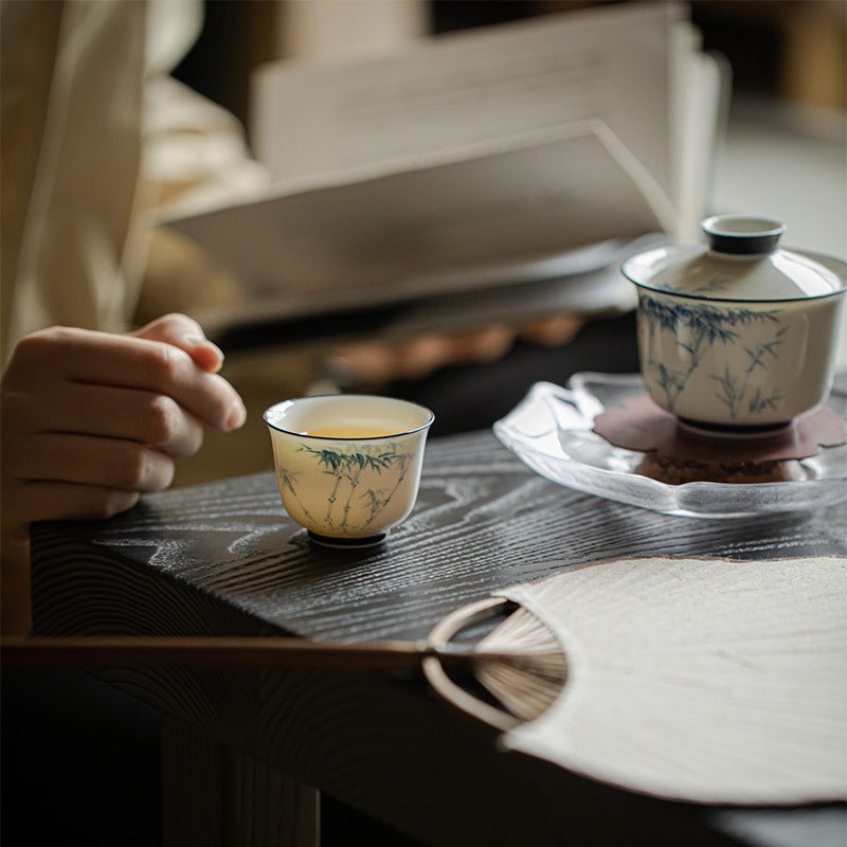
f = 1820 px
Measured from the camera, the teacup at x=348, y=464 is 0.709 m away.
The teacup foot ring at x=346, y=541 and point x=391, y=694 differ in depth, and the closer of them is point x=391, y=694.
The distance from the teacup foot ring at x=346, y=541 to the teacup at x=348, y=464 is 0.034 m.
